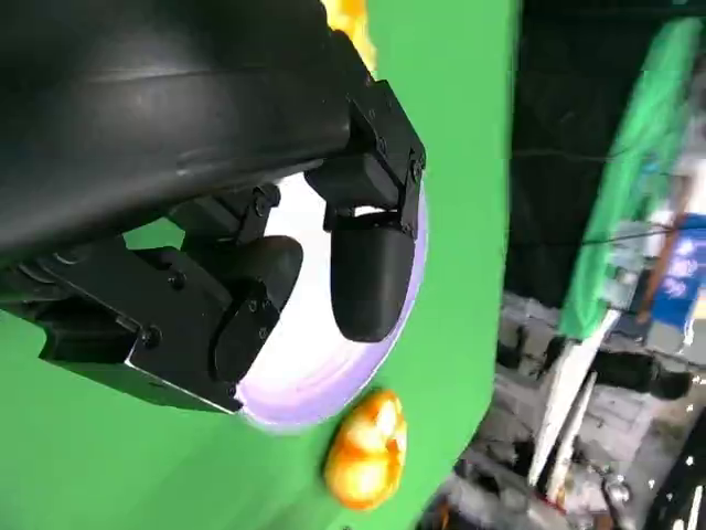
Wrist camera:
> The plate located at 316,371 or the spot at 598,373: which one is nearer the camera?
the plate located at 316,371
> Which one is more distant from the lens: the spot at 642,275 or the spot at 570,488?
the spot at 570,488
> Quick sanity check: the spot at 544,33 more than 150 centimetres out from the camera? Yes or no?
no
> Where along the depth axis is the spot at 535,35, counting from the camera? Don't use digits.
seventy-three centimetres
